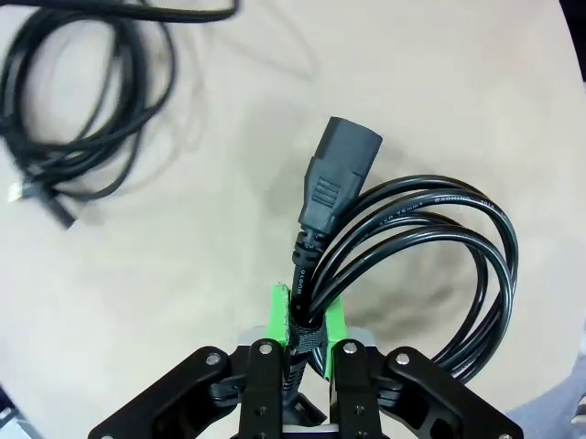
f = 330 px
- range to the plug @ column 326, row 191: 125 mm
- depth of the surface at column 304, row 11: 142 mm
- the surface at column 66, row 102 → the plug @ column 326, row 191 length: 166 mm
